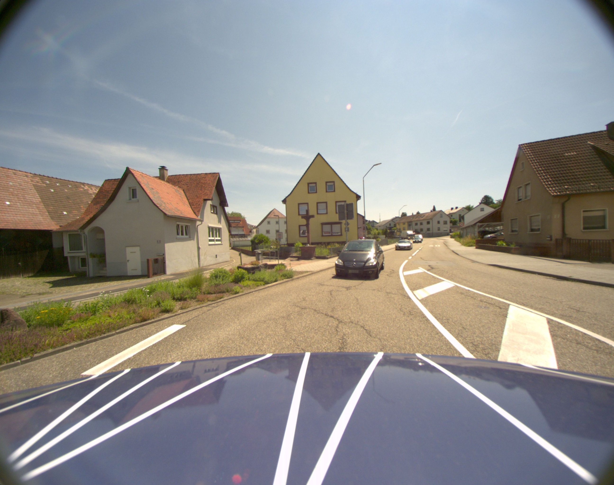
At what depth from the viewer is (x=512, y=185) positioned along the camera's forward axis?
66.8 feet

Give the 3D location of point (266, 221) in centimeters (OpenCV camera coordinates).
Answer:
(-1504, -849, 7743)

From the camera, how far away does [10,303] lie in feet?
31.2

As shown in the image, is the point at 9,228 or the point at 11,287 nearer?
the point at 11,287

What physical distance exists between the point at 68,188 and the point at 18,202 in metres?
4.92

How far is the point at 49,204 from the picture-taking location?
19.4 meters

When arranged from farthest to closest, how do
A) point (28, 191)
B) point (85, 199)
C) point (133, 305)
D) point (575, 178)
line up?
1. point (85, 199)
2. point (28, 191)
3. point (575, 178)
4. point (133, 305)

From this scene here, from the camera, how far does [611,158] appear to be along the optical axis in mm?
14417

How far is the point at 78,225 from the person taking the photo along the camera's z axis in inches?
716

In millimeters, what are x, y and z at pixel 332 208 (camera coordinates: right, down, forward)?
(3153, -4610, 27753)

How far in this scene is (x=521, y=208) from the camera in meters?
18.9

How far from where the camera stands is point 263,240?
112 feet

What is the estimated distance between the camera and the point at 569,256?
45.2ft

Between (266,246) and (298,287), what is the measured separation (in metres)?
26.7

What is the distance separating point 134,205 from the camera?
1474 centimetres

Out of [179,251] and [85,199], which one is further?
[85,199]

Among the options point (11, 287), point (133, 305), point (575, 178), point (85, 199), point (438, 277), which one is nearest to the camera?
point (133, 305)

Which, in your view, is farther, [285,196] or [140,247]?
[285,196]

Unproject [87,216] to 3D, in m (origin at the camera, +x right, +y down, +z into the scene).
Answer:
(-19.86, -2.53, 19.36)

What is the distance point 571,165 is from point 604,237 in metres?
5.58

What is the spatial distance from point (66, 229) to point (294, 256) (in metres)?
18.7

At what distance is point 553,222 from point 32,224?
39.1 metres

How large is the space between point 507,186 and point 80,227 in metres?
38.4
